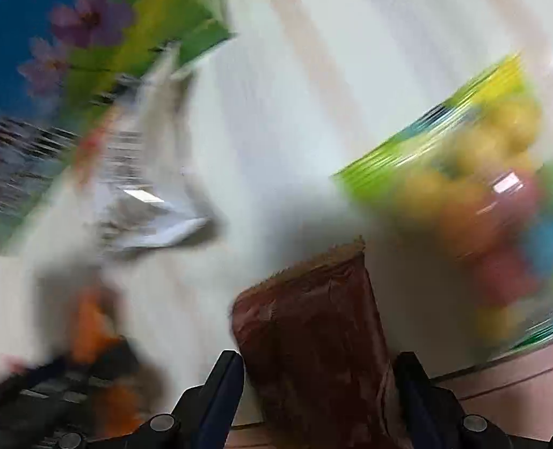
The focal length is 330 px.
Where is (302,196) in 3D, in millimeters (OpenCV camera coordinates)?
(8, -9, 100)

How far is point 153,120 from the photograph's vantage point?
0.185 m

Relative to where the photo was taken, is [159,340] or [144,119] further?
[144,119]

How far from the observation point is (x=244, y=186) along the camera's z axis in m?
0.111

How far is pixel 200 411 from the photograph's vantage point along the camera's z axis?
7.4 centimetres

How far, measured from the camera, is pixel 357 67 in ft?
0.318

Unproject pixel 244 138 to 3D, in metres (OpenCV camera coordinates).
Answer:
(-0.011, -0.030, 0.113)

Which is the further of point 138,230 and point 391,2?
point 138,230

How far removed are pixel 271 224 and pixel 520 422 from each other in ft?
0.337

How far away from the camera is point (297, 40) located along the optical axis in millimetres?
110

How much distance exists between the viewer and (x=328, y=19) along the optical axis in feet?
0.346

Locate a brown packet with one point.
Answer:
[319,338]

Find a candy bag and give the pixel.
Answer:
(490, 214)

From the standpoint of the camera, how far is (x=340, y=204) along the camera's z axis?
0.314ft

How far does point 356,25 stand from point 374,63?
0.064 ft

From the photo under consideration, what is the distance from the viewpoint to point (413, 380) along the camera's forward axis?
0.251 feet

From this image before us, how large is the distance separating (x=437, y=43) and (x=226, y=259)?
0.101 m

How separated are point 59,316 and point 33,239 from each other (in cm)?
7.5

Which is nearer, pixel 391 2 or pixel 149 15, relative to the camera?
pixel 391 2
